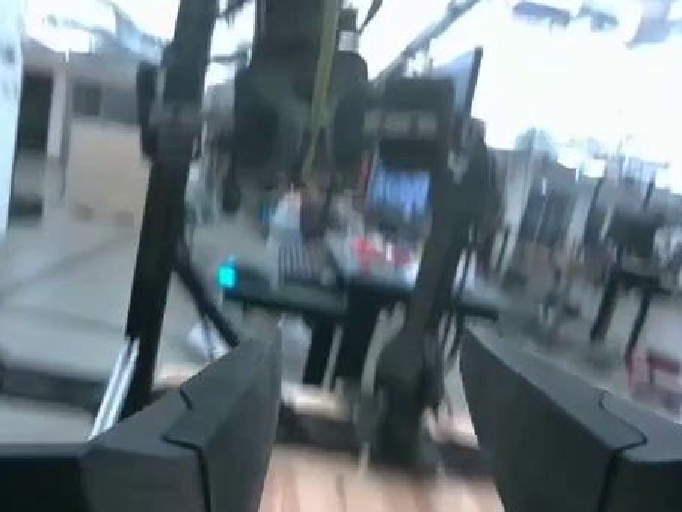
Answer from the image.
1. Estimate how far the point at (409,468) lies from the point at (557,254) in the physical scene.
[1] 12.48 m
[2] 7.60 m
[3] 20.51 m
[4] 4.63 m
4
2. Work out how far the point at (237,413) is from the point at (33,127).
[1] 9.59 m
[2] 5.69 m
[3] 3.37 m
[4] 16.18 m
2
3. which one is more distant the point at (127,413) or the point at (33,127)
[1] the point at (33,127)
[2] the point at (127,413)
1
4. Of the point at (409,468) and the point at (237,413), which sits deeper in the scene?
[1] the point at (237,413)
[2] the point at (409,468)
2
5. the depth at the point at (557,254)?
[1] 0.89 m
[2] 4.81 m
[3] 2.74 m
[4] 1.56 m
2
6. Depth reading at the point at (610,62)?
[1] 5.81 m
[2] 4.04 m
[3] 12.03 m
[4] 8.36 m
2
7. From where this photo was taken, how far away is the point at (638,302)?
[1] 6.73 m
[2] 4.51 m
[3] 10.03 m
2
